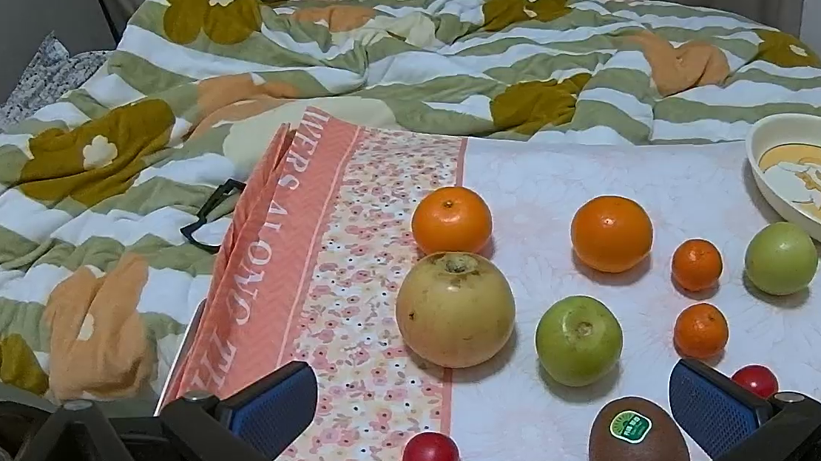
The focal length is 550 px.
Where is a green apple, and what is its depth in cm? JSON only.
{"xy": [580, 337], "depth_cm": 30.5}
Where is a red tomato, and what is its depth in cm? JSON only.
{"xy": [428, 456], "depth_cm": 27.3}
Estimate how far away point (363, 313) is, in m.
0.374
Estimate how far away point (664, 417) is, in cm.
27.2
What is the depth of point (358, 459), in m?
0.294
